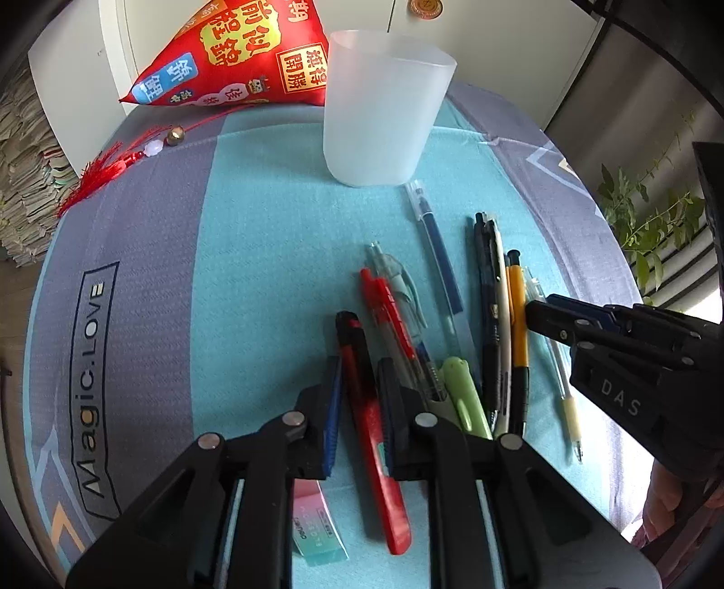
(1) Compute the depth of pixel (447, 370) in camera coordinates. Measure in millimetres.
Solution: 126 millimetres
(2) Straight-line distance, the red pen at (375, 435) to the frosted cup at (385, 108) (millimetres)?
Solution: 159 millimetres
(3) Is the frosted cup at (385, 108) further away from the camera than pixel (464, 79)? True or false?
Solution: False
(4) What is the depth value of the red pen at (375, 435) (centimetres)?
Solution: 10.9 centimetres
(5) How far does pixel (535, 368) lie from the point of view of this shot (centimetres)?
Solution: 13.8 centimetres
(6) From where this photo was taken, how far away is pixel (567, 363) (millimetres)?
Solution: 141 millimetres
